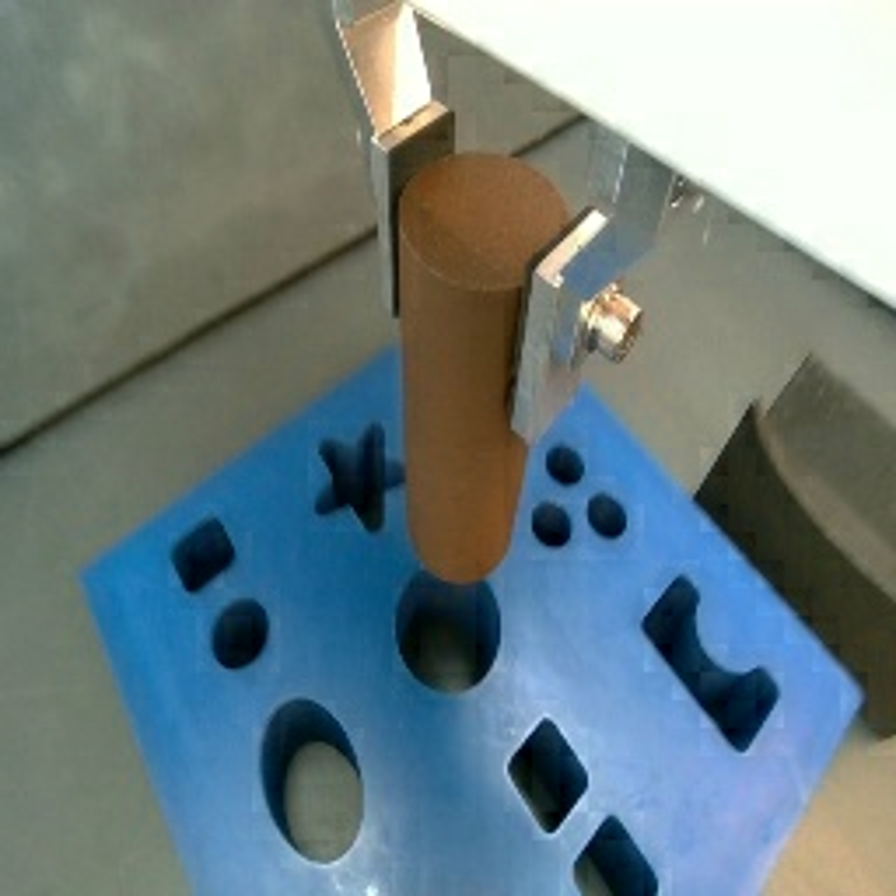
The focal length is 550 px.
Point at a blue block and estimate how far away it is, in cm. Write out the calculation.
Pixel: (642, 712)
Opposite edges: (99, 624), (799, 624)
Apparent span = 799 - 99 = 700 px
Actual span: about 28.6 cm
Depth = focal length * actual span / apparent span = 550 * 28.6 / 700 = 22.5 cm
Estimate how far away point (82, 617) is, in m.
0.265
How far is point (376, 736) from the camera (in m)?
0.201
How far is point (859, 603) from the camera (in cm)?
24.3
